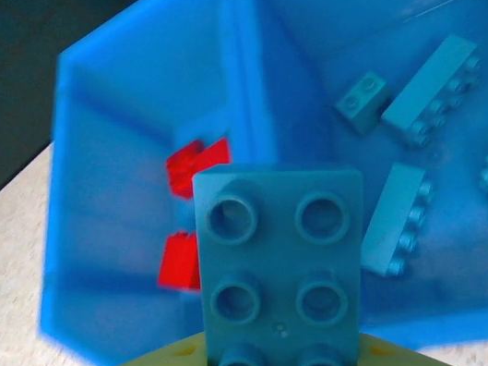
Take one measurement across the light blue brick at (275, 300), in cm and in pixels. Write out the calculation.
True size ≈ 3.0 cm
Endpoints: (203, 300), (358, 300)
Size in the image = 358 − 203 = 155 px
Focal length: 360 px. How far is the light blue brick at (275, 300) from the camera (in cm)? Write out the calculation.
Distance from the camera = focal length × true size / size in the image = 360 × 3.0 / 155 = 7.0 cm
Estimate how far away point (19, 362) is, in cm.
38.5
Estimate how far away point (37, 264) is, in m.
0.41
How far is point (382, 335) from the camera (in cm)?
17.6
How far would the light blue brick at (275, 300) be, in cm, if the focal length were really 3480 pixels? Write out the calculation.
Distance from the camera = focal length × true size / size in the image = 3480 × 3.0 / 155 = 67.4 cm
